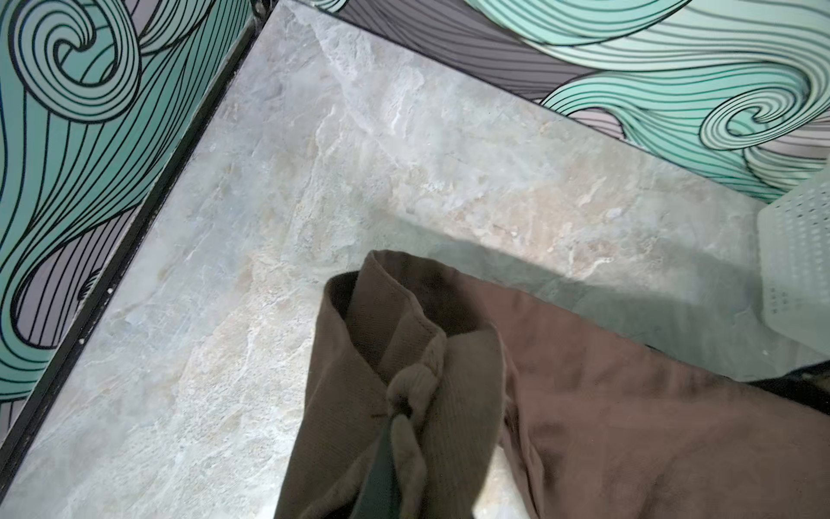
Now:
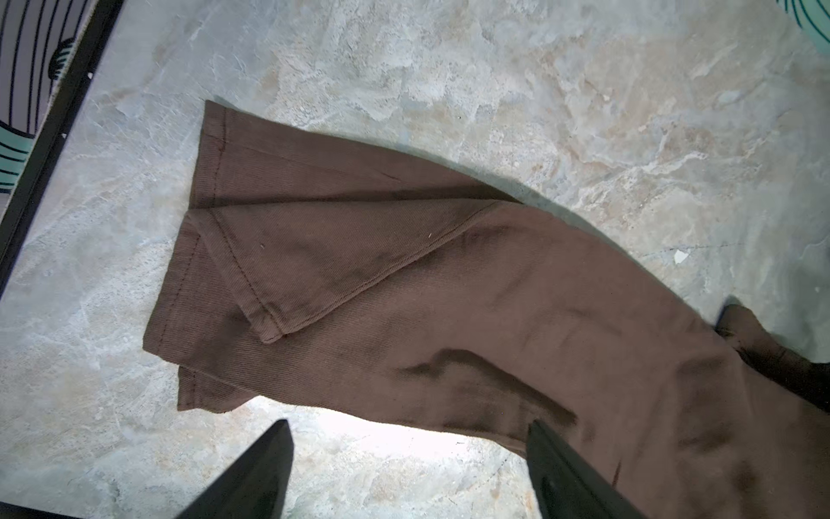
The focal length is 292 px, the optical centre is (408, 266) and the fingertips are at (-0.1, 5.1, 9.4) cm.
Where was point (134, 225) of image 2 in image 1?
[126, 414]
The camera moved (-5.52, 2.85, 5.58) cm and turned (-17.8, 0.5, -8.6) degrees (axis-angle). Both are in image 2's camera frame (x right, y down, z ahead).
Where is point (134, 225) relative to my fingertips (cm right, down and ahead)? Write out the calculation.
Match in image 1: (126, 414)
Lens distortion: small, but non-square pixels can throw off triangulation
Depth by eye: about 21.6 cm
Right of the camera: about -20.4 cm
Down from the camera: about -2.9 cm
From the fingertips = (right, down, depth) - fingertips = (-20.4, -2.9, 21.6) - (-0.1, 5.1, 9.4) = (-20.3, -8.0, 12.2) cm
Between the fingers? no
